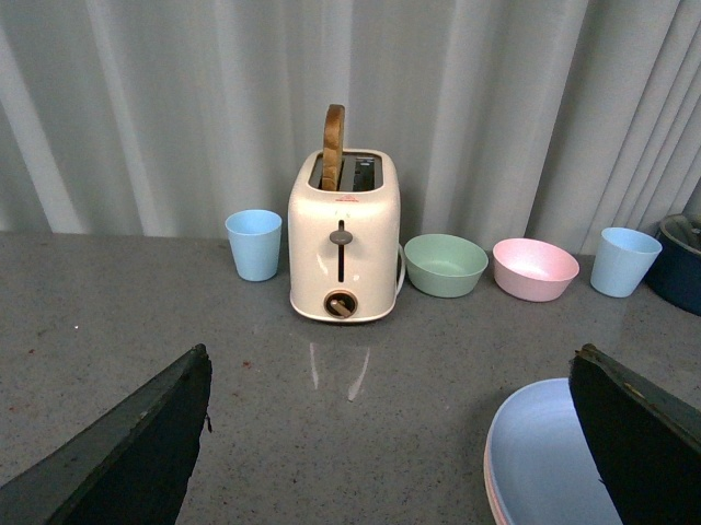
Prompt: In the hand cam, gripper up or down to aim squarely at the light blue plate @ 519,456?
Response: Down.

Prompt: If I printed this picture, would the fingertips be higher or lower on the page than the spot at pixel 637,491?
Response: Higher.

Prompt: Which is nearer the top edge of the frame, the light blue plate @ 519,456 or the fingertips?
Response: The fingertips.

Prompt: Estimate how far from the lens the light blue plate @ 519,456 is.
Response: About 387 mm.

